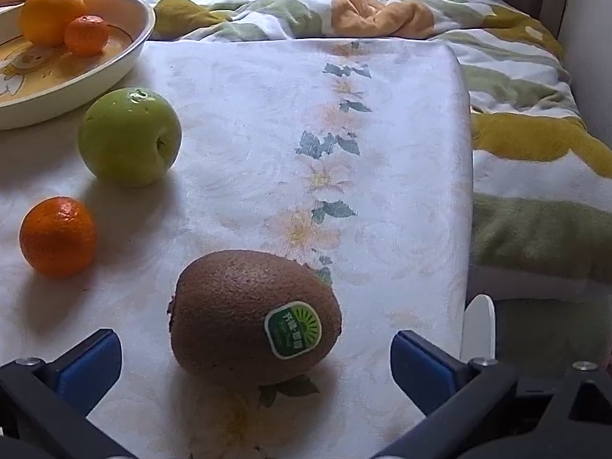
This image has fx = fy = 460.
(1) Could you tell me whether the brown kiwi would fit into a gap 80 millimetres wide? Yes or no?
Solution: yes
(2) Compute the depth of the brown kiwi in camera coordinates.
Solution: Relative to the camera, the brown kiwi sits at a depth of 149 millimetres.
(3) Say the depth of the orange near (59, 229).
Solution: By my estimate, the orange near (59, 229) is 185 millimetres from the camera.
